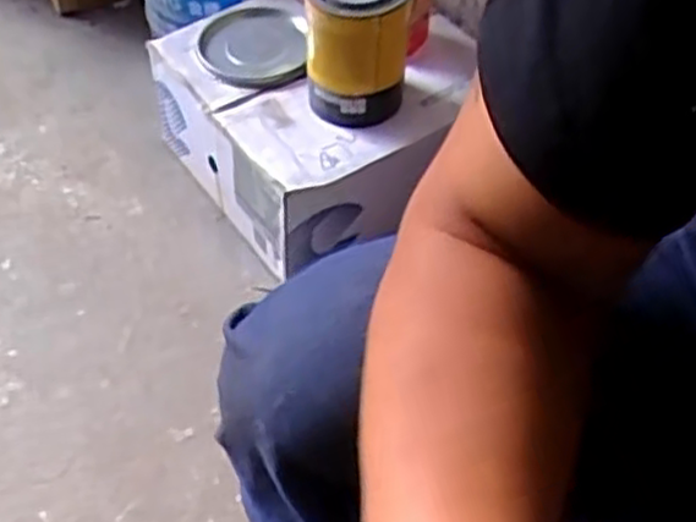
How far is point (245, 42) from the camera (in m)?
1.05
